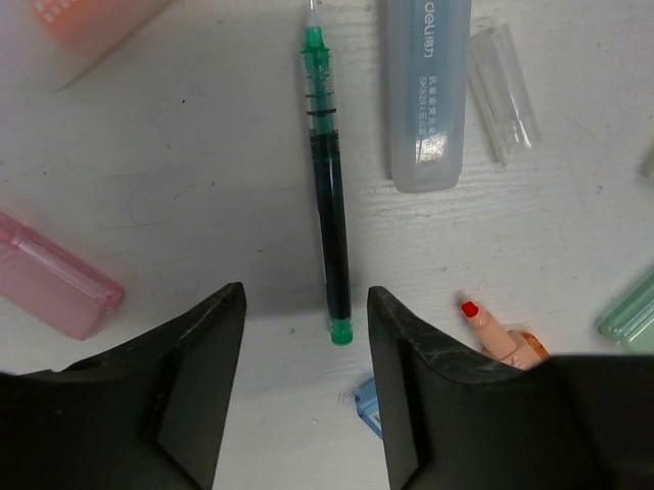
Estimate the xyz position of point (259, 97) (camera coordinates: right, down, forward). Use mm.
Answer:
(-19, -49, 129)

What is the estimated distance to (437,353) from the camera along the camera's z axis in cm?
8.2

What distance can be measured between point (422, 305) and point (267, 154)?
8.9 centimetres

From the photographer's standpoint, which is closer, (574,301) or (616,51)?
(616,51)

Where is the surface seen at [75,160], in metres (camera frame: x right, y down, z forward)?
(-0.082, -0.030, 0.134)

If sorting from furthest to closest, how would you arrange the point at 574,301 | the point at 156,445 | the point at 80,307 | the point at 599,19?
the point at 574,301, the point at 80,307, the point at 599,19, the point at 156,445

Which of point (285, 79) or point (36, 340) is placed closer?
point (285, 79)

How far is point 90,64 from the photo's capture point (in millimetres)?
120

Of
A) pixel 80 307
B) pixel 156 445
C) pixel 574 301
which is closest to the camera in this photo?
pixel 156 445

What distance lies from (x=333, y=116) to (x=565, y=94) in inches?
3.14

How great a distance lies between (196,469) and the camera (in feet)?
0.268

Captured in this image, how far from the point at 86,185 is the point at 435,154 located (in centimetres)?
11.9

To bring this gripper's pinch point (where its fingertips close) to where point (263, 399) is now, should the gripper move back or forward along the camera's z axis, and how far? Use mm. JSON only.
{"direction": "forward", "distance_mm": 36}

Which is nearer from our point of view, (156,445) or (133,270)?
(156,445)

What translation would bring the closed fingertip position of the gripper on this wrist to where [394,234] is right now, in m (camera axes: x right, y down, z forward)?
(0.034, -0.022, 0.004)

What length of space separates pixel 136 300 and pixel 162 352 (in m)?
0.087

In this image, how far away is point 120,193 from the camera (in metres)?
0.140

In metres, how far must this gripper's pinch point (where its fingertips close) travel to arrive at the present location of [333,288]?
0.012

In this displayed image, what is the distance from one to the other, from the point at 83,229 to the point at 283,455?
0.144 metres

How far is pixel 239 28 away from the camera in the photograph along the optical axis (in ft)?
0.395

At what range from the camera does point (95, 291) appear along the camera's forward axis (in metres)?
0.146

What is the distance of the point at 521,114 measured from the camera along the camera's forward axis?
136 millimetres

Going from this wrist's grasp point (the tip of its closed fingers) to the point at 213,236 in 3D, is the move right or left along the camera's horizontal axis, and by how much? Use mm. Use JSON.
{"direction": "left", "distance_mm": 34}

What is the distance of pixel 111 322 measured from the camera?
0.533ft

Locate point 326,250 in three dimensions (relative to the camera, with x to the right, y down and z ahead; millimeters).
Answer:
(3, 1, 147)

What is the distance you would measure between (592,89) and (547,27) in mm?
28

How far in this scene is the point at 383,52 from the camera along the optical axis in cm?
12.5
